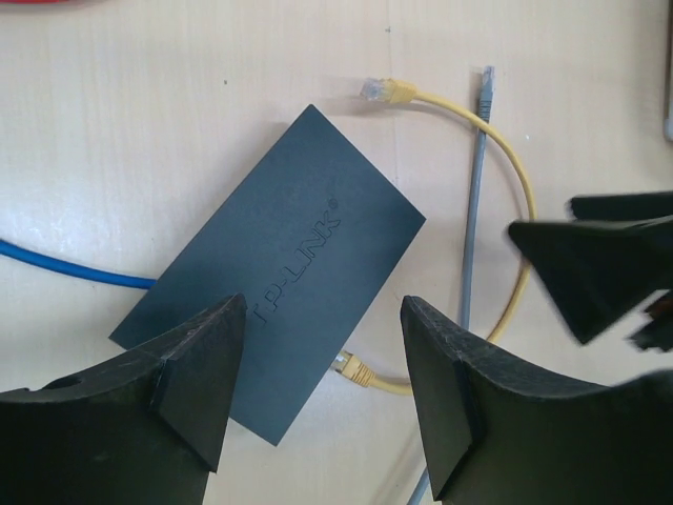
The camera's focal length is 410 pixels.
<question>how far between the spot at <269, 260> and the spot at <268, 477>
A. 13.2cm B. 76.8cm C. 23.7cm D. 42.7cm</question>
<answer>A.</answer>
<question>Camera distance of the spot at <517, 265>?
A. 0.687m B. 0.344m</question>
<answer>B.</answer>
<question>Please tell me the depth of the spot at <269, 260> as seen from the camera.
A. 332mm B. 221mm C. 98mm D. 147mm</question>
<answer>B.</answer>
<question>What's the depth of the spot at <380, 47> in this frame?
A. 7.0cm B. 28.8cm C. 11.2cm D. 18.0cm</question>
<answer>B.</answer>
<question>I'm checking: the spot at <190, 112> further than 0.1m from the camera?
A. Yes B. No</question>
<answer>A.</answer>
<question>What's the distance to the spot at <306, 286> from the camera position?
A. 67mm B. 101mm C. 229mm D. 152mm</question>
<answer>C.</answer>
